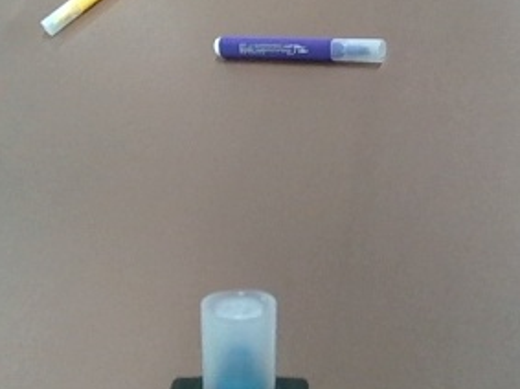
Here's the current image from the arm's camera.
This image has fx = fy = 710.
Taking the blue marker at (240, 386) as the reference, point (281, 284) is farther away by 9.4 inches.
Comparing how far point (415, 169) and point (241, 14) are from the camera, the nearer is point (415, 169).
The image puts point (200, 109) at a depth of 19.5 inches.
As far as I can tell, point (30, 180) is 20.2 inches from the camera.
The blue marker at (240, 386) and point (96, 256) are 12.4 inches apart.
